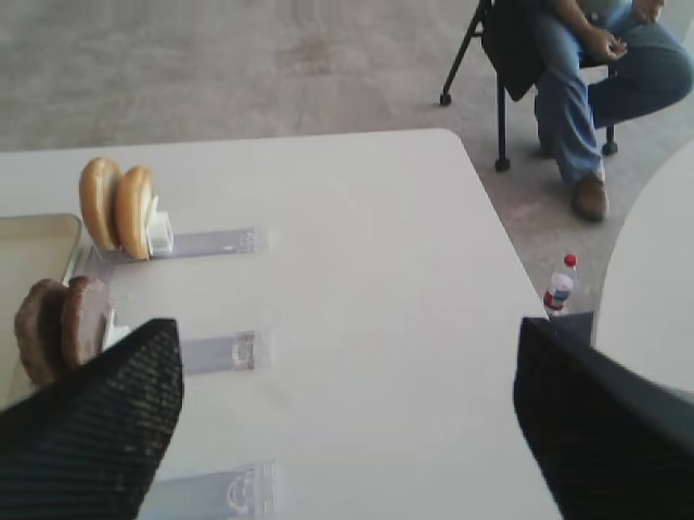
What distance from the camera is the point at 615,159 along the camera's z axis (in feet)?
7.196

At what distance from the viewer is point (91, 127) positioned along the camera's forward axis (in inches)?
88.78

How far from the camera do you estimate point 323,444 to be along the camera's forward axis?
42.9 centimetres

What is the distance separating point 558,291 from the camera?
5.115ft

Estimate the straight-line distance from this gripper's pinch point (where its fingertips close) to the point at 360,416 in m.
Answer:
0.347

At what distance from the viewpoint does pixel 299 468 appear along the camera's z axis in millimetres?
415

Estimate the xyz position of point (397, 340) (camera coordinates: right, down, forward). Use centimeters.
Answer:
(4.5, 9.3, 50.5)

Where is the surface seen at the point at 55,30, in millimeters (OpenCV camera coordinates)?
(-1620, -1169, 2938)

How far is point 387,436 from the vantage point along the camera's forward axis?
1.431ft

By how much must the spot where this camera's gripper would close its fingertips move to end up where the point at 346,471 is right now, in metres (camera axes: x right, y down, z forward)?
(-0.002, 0.153, 0.291)

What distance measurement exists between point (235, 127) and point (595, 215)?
1.483 m

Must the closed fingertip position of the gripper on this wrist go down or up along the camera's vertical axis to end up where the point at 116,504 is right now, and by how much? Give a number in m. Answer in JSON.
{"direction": "down", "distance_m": 0.020}

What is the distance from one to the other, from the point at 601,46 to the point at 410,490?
1832mm

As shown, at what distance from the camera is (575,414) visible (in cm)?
9.5

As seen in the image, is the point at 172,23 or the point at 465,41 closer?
the point at 465,41

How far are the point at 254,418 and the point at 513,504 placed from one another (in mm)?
213

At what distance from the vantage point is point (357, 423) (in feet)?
1.455

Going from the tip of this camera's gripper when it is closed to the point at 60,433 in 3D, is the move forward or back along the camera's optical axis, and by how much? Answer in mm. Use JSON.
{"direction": "back", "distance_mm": 48}

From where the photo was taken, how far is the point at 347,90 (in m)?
2.574

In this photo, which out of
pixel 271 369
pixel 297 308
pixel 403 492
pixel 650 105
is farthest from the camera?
pixel 650 105

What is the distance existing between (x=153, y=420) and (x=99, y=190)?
456mm

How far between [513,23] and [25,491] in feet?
6.961

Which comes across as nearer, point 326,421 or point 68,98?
point 326,421

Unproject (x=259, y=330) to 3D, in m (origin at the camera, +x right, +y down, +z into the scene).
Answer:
(-0.087, 0.085, 0.509)

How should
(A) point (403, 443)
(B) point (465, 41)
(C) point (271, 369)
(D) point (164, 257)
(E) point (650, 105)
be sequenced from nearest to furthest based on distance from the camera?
(A) point (403, 443), (C) point (271, 369), (D) point (164, 257), (E) point (650, 105), (B) point (465, 41)

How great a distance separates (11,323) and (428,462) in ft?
1.330

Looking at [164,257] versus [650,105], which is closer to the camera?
[164,257]
